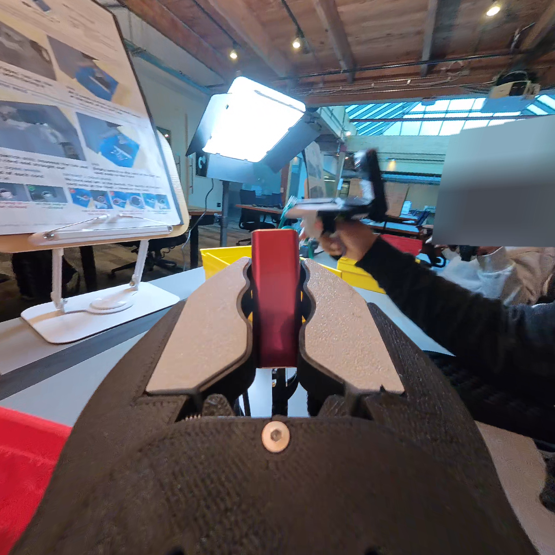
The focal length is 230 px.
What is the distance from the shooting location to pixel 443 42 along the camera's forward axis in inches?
137.67

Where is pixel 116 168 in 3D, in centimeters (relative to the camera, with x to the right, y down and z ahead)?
(-28.9, -19.7, 42.0)

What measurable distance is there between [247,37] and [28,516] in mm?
5094

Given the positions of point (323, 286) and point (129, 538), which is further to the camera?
point (323, 286)

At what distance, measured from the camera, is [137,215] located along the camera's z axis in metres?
0.440

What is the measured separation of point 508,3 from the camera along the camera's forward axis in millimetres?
2774

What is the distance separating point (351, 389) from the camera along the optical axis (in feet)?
0.207

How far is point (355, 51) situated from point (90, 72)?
5196 mm

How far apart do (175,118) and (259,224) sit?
10.471 ft

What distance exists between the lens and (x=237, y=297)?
9.6cm

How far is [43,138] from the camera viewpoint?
13.33 inches

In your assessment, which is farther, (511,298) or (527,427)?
(511,298)

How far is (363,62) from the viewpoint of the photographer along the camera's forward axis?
419.0cm

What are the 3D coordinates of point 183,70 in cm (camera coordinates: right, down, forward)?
(-182.4, -403.4, 454.2)

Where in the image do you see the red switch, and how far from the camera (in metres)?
[275, 300], 0.107 metres

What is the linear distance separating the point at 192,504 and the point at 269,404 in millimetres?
282

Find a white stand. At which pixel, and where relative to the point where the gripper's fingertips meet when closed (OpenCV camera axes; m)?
(103, 310), offset (-0.330, 0.072, 0.298)

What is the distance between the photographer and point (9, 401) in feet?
0.858

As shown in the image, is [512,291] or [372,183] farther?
[512,291]
